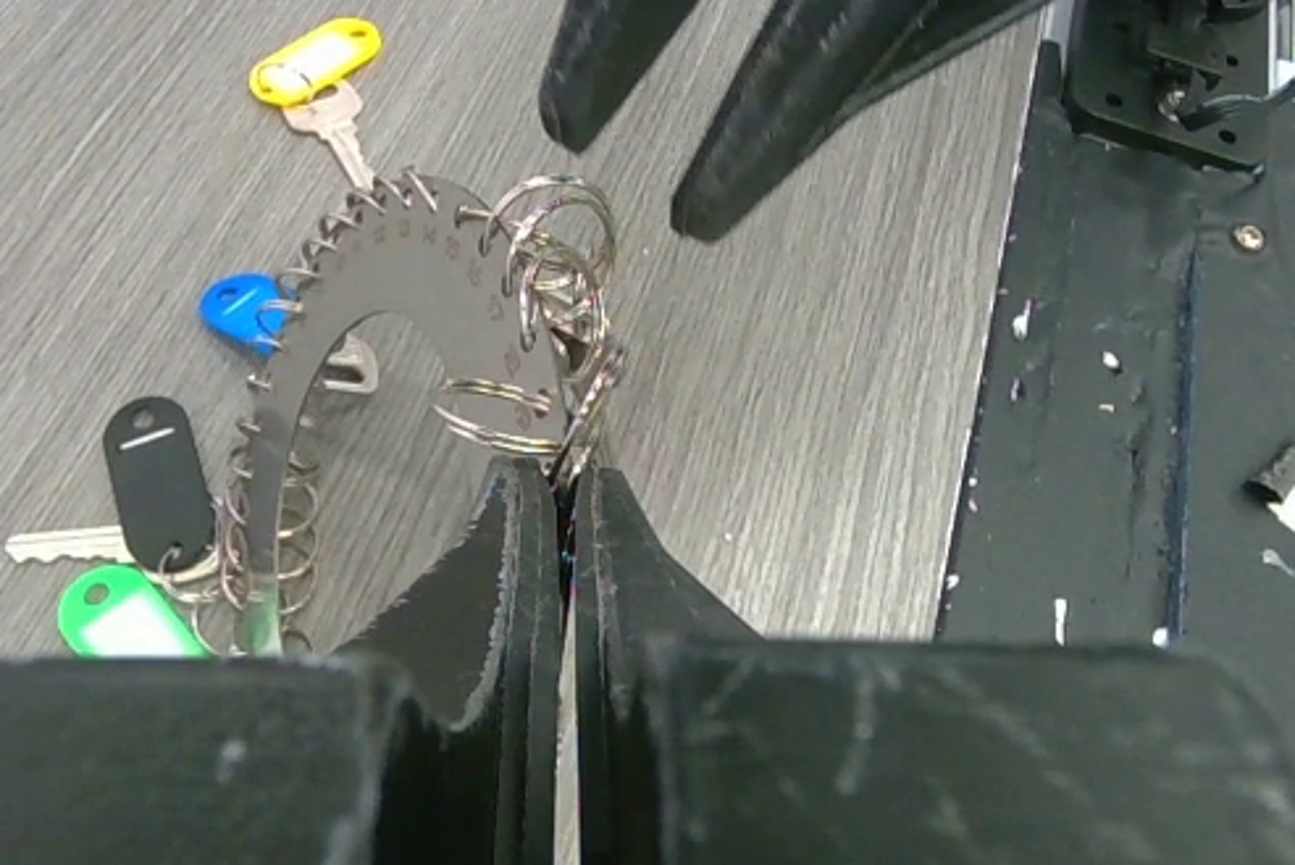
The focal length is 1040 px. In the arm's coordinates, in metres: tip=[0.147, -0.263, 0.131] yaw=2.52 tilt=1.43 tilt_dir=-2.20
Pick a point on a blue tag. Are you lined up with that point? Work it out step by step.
Blue tag: at (229, 306)
Going straight down, the gripper lands at: (562, 484)
Gap right in the image ≈ -0.084 m
Gap up in the image ≈ 0.098 m
Image right, in the arm's axes = (cos(yaw), sin(yaw)) = (cos(2.52), sin(2.52)) = (-0.813, 0.582)
Image up, in the arm's axes = (-sin(yaw), cos(yaw)) = (-0.582, -0.813)
Move = gap right × image right + gap up × image up = -0.084 × (-0.813, 0.582) + 0.098 × (-0.582, -0.813) = (0.011, -0.129) m
Target = tip + move = (0.147, -0.263) + (0.011, -0.129) = (0.158, -0.392) m
Distance to move = √(0.011² + (-0.129)²) = 0.129 m
Lined up (within 0.02 m)? 0.129 ≥ 0.02, so no
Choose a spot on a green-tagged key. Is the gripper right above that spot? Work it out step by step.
Green-tagged key: at (114, 613)
Going straight down, the gripper lands at: (562, 484)
Gap right in the image ≈ -0.099 m
Gap up in the image ≈ 0.015 m (measured parallel to the ground, though from here the point appears below the landing spot)
Image right, in the arm's axes = (cos(yaw), sin(yaw)) = (cos(2.52), sin(2.52)) = (-0.813, 0.582)
Image up, in the arm's axes = (-sin(yaw), cos(yaw)) = (-0.582, -0.813)
Move = gap right × image right + gap up × image up = -0.099 × (-0.813, 0.582) + 0.015 × (-0.582, -0.813) = (0.072, -0.070) m
Target = tip + move = (0.147, -0.263) + (0.072, -0.070) = (0.219, -0.333) m
Distance to move = √(0.072² + (-0.070)²) = 0.100 m
Lined up (within 0.02 m)? 0.100 ≥ 0.02, so no
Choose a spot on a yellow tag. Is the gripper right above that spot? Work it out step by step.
Yellow tag: at (316, 61)
Going straight down, the gripper lands at: (562, 484)
Gap right in the image ≈ -0.074 m
Gap up in the image ≈ 0.196 m
Image right, in the arm's axes = (cos(yaw), sin(yaw)) = (cos(2.52), sin(2.52)) = (-0.813, 0.582)
Image up, in the arm's axes = (-sin(yaw), cos(yaw)) = (-0.582, -0.813)
Move = gap right × image right + gap up × image up = -0.074 × (-0.813, 0.582) + 0.196 × (-0.582, -0.813) = (-0.054, -0.202) m
Target = tip + move = (0.147, -0.263) + (-0.054, -0.202) = (0.093, -0.465) m
Distance to move = √((-0.054)² + (-0.202)²) = 0.209 m
Lined up (within 0.02 m)? 0.209 ≥ 0.02, so no
